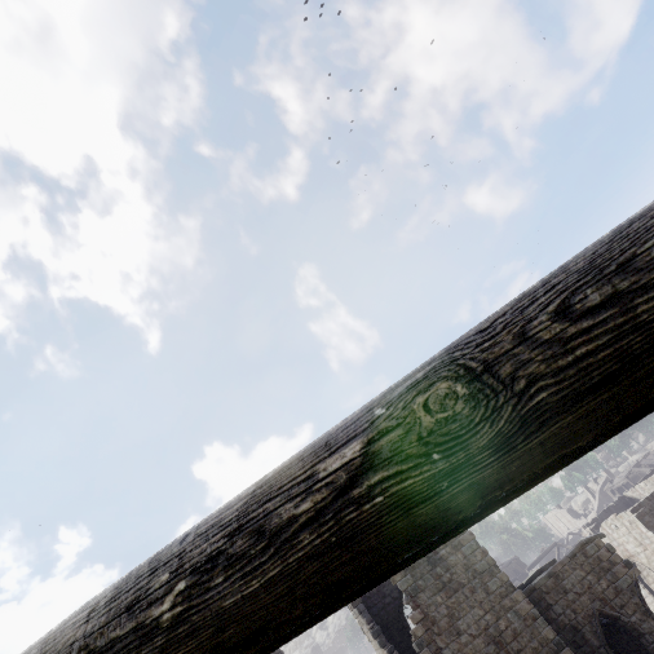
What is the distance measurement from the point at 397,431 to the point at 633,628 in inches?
1008

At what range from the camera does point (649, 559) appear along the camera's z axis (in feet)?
94.1

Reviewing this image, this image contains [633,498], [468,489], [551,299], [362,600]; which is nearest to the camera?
[468,489]

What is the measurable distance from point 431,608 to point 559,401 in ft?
68.7

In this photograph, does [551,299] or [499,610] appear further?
[499,610]

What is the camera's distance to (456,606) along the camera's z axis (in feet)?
57.8

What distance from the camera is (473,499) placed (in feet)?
3.40

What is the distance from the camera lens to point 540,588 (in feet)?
63.4

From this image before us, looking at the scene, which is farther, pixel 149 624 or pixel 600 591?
pixel 600 591

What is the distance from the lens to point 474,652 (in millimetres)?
16536

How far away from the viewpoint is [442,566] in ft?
61.3

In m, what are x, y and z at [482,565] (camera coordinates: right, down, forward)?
(7.11, 11.10, 18.79)

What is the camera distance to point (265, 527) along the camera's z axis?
3.68 feet

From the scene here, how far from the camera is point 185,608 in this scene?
111cm

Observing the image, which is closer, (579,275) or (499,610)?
(579,275)

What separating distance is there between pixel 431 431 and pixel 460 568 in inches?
849

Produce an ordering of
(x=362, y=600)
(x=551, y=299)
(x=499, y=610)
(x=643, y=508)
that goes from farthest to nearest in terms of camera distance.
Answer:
(x=643, y=508) > (x=362, y=600) > (x=499, y=610) > (x=551, y=299)

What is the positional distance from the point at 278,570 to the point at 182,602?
34 cm

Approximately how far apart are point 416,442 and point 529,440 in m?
0.26

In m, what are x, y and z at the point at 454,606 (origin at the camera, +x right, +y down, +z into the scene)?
(5.53, 12.36, 17.62)

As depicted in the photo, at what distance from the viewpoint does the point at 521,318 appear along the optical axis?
3.69ft

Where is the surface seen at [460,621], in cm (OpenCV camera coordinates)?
(571, 1275, 1727)
